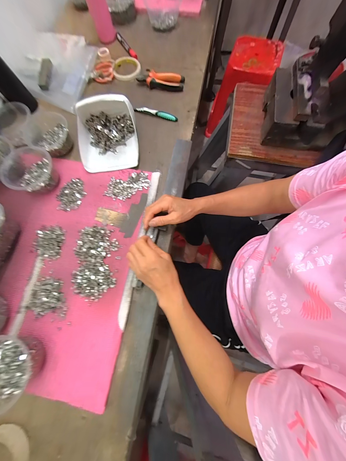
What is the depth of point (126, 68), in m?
0.547
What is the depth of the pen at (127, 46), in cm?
57.7
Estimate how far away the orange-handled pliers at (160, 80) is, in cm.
52.1
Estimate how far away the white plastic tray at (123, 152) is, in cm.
43.1
